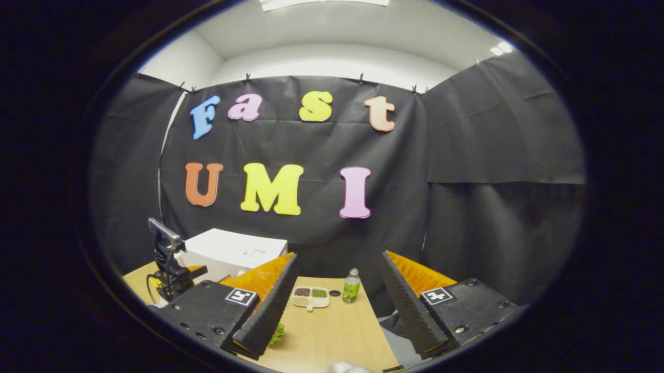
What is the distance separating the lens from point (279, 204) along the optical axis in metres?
0.859

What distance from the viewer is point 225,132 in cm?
79.7

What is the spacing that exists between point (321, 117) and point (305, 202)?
1.821 feet

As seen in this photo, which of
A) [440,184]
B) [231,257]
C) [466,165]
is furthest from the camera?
[440,184]

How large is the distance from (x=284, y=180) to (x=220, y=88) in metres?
0.956

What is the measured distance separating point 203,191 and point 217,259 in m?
0.605

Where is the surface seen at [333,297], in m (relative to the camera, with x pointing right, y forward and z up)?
(0.001, 0.571, -0.518)

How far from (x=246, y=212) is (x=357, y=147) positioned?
745 millimetres

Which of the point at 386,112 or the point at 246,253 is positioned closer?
the point at 246,253

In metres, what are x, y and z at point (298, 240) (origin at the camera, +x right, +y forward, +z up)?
(-0.190, 0.850, -0.310)

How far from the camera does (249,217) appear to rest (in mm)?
828

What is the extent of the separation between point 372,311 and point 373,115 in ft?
3.711

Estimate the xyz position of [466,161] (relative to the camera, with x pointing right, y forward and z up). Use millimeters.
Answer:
(643, 602, 157)

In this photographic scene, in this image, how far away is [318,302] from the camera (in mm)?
516

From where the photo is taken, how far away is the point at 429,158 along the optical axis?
891 mm

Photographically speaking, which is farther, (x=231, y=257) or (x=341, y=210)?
(x=341, y=210)

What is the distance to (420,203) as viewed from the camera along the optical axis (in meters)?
0.887

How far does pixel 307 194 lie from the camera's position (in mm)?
870

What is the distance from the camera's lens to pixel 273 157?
84.4 cm

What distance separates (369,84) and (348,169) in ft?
2.359

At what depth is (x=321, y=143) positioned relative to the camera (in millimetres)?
878

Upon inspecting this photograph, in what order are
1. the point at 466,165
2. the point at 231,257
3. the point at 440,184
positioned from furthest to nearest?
1. the point at 440,184
2. the point at 466,165
3. the point at 231,257

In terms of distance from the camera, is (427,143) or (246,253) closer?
(246,253)
